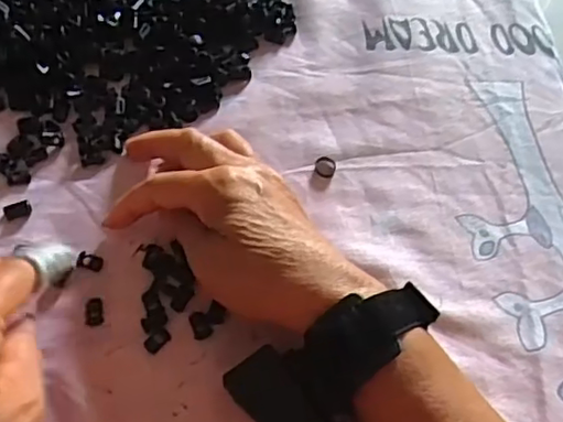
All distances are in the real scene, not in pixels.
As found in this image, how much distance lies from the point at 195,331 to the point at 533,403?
0.18 meters

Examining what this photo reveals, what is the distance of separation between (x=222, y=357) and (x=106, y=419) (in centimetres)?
6.6

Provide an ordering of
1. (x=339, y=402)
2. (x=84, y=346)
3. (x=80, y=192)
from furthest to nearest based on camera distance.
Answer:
(x=80, y=192) > (x=84, y=346) > (x=339, y=402)

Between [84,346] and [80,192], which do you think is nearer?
[84,346]

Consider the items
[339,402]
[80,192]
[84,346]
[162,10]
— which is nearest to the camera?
[339,402]

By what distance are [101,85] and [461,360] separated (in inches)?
10.85

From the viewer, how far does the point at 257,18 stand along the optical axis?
1.517 feet

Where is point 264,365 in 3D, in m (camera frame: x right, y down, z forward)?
(-0.008, 0.074, 0.326)

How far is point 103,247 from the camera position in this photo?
0.39 metres

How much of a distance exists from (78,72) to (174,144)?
0.10 meters

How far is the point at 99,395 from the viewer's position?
346 millimetres

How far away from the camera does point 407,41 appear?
0.47 meters

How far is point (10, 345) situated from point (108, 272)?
0.09m

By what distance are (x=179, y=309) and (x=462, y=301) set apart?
160 millimetres

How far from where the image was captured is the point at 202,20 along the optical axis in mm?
451

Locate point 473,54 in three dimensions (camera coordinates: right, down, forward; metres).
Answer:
(0.133, -0.109, 0.470)

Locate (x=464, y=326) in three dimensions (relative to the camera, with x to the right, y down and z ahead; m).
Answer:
(0.102, 0.064, 0.382)

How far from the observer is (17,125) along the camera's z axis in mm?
414

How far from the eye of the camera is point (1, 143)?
16.14 inches

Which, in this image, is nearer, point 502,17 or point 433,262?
point 433,262

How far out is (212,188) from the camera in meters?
0.34

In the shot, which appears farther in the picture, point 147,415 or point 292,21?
point 292,21

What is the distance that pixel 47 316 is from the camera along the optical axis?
0.36 meters
